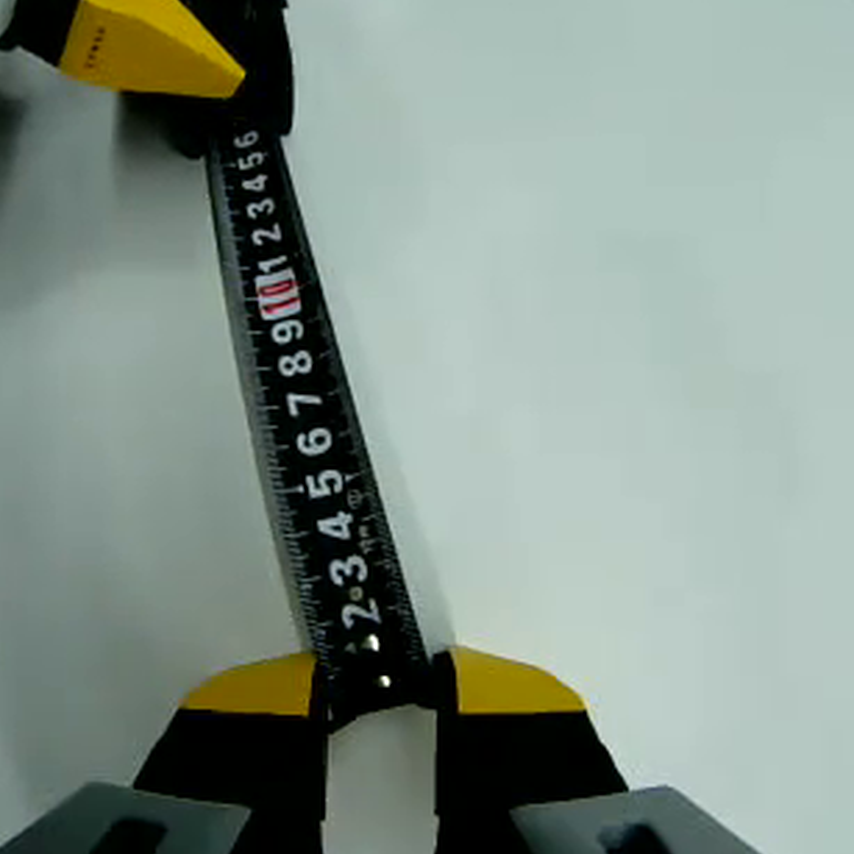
object width the tape measure ... 2.3 cm
